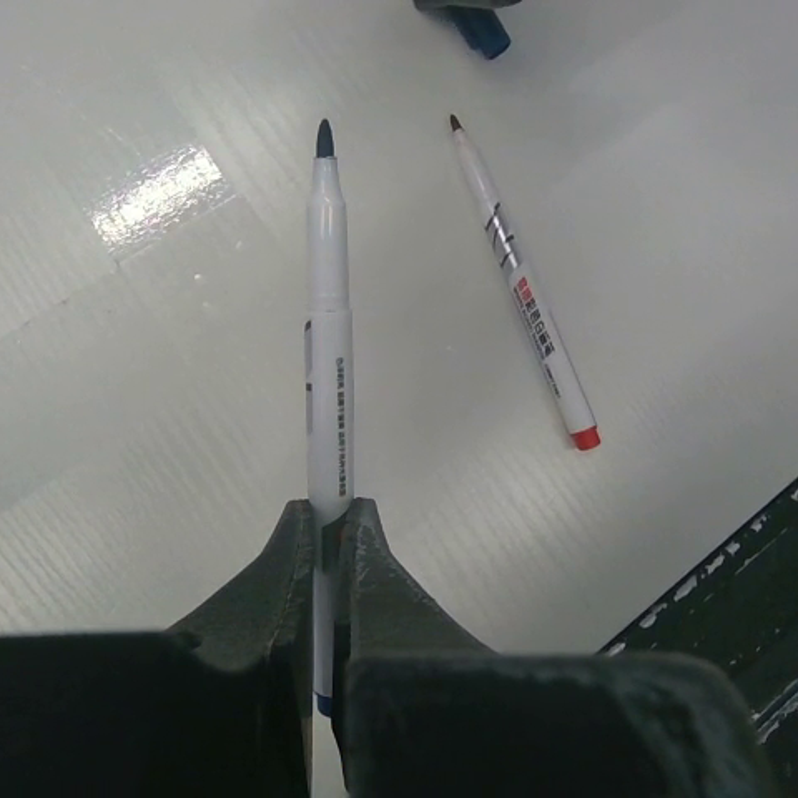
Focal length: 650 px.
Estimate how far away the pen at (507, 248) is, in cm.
24.3
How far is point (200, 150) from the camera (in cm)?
22.6
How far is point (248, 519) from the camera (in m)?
0.220
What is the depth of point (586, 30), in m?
0.260
